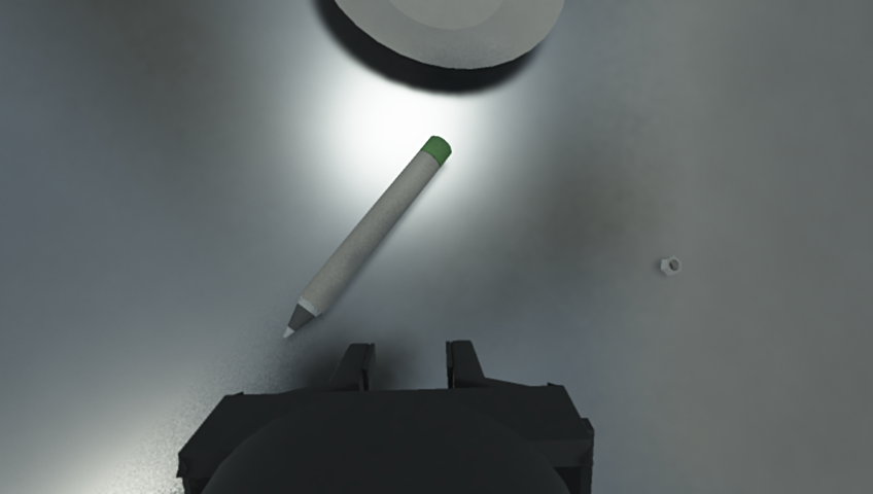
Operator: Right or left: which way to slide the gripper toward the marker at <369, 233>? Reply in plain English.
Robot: My answer: left.
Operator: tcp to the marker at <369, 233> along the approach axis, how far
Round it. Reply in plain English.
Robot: Roughly 7 cm.
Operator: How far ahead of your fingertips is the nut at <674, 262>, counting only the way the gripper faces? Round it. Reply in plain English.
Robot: 11 cm forward.
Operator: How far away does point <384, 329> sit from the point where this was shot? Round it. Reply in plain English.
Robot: Around 23 cm.
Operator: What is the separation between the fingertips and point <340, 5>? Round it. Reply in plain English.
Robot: Looks like 18 cm.
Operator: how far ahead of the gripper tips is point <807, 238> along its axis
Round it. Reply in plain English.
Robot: About 14 cm, forward only.
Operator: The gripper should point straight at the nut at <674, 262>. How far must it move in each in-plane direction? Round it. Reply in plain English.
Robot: About 15 cm to the right and 0 cm up.
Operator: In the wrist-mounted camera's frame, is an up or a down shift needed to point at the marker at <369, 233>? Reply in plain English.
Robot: Up in the wrist-cam view.
